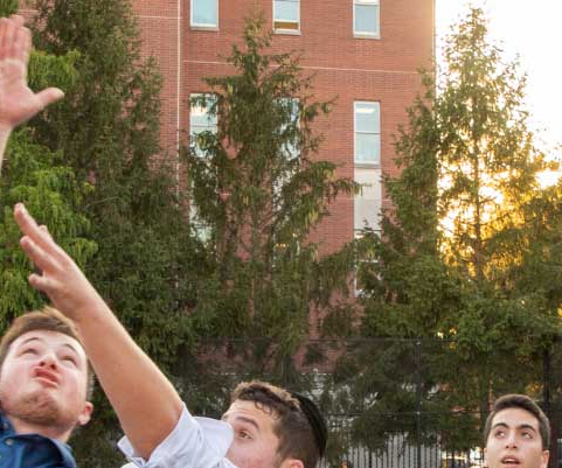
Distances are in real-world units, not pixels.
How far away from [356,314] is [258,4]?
11.4 metres

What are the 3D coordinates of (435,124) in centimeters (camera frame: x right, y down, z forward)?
(391, -276, 3301)

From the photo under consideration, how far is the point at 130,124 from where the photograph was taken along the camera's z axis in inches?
1122

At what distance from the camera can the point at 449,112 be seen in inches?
1293

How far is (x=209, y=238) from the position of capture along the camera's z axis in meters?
30.3

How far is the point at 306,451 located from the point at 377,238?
95.9 ft

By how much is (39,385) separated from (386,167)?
119ft

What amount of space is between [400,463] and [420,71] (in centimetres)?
1108

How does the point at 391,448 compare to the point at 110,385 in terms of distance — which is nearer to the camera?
the point at 110,385

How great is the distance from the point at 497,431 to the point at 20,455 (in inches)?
79.6

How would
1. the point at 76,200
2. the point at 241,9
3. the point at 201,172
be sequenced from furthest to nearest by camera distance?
the point at 241,9, the point at 201,172, the point at 76,200

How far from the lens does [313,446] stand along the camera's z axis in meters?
3.21

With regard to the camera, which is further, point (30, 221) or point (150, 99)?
point (150, 99)

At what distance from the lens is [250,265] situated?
2915cm

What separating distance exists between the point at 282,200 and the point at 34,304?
881 cm

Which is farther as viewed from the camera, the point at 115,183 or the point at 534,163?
the point at 534,163

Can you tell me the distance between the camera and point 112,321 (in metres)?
2.32

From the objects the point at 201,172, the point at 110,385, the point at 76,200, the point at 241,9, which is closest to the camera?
the point at 110,385

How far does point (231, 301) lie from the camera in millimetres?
28477

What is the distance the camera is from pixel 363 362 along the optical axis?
90.1 feet

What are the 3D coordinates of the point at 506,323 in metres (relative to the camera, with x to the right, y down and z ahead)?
(4.99, 1.99, 28.44)

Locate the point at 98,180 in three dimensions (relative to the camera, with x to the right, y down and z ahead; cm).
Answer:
(-385, -112, 2756)

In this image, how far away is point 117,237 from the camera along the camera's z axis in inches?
1062
